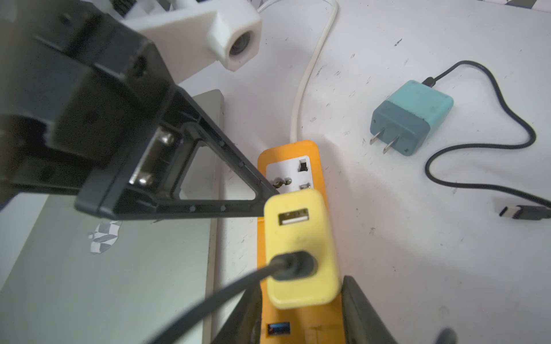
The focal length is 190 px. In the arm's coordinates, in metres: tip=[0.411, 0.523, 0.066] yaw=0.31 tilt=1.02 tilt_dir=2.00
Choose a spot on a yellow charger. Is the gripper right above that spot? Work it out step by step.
Yellow charger: at (297, 238)
Spot straight below the gripper: (283, 286)
Offset right in the image ~ 0.010 m
Offset up in the image ~ 0.016 m
Image right, in the arm's axes = (cos(yaw), sin(yaw)) = (cos(0.31), sin(0.31)) = (0.952, 0.305)
Image up, in the arm's axes = (-sin(yaw), cos(yaw)) = (-0.305, 0.952)
Move = offset right * image right + offset up * image up = 0.010 * (0.952, 0.305) + 0.016 * (-0.305, 0.952) = (0.005, 0.018) m
Goal = tip + move = (0.411, 0.523) + (0.005, 0.018) = (0.416, 0.541) m
Length of the move = sqrt(0.005**2 + 0.018**2) = 0.019 m
Lined up (within 0.02 m)? 0.019 < 0.02, so yes
